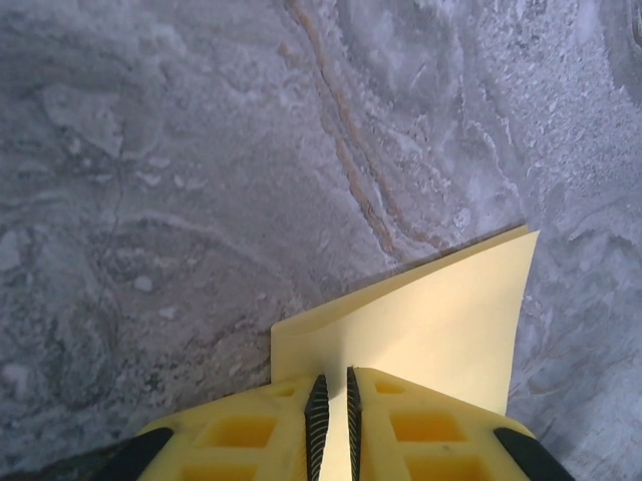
Prompt: depth of point (121, 267)
Response: 0.06 meters

Prompt: Tell me whether point (238, 331) is closer to the camera than point (455, 312). True or false?
Response: true

Prompt: Is point (482, 224) nearer to the camera than point (209, 313), or the other way round?
Response: point (209, 313)

Prompt: Report the depth value at point (261, 248).
Response: 0.07 meters

Prompt: Is point (292, 356) less than 0.2 meters out from the lens? True or false?
Response: true

